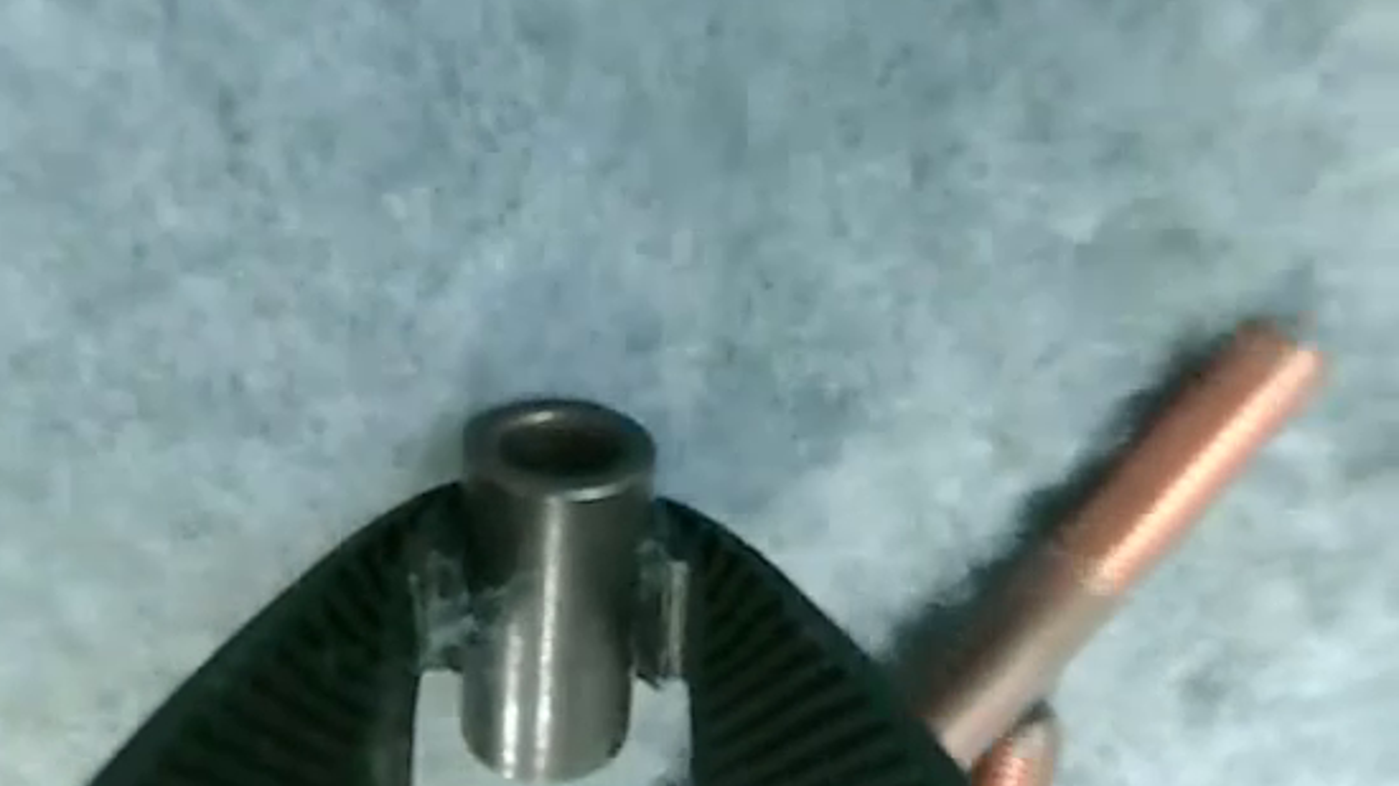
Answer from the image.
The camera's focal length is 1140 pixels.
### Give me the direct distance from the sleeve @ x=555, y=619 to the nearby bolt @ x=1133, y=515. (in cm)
Close to 5.7 centimeters.

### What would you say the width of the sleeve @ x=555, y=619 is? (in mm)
It's about 17 millimeters across.

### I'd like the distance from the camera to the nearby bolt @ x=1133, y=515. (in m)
The camera is 0.111 meters from the nearby bolt @ x=1133, y=515.

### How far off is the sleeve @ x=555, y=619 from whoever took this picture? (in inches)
It's about 4.2 inches away.

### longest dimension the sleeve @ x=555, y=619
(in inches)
1.5 inches.

